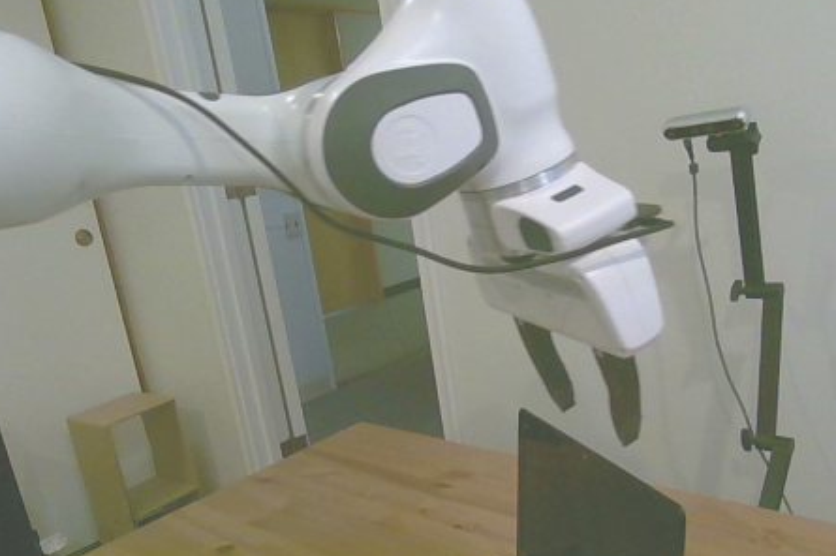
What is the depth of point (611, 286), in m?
0.468
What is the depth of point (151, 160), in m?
0.473
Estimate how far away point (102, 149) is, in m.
0.427
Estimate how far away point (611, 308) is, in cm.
47.0
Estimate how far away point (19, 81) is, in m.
0.352
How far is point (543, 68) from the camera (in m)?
0.478
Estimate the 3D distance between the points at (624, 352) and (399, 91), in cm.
23.9
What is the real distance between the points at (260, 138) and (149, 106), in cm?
7.3
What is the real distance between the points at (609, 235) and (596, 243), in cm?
1.1
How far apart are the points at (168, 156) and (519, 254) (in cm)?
24.2
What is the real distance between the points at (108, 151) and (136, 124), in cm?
3.5
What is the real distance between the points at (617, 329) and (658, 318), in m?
0.032
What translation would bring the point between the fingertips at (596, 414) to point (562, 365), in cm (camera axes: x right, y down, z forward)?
-2.5, -3.9, 2.3
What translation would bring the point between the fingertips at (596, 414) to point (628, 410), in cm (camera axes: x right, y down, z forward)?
1.5, -0.8, -5.4
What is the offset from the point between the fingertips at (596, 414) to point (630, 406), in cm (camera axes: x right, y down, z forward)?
1.7, -1.1, -5.4
